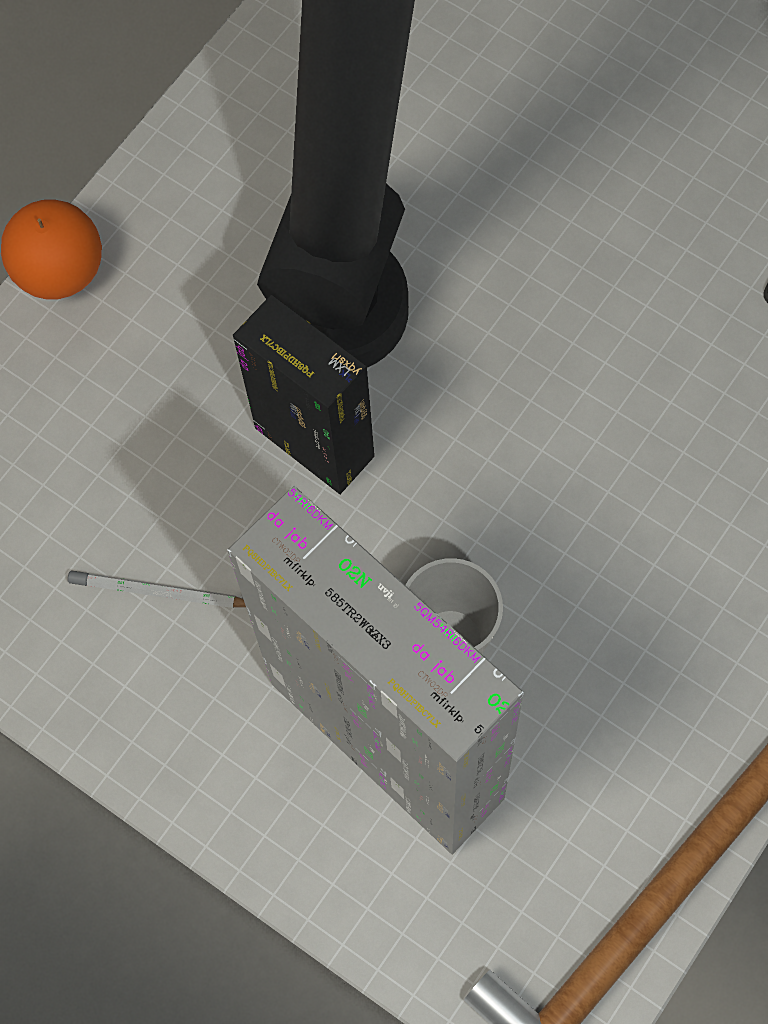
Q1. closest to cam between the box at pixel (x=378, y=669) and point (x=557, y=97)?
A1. The box at pixel (x=378, y=669).

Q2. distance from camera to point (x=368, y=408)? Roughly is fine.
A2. Around 1.3 m.

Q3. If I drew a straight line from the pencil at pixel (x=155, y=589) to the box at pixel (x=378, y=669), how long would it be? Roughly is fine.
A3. Around 0.4 m.

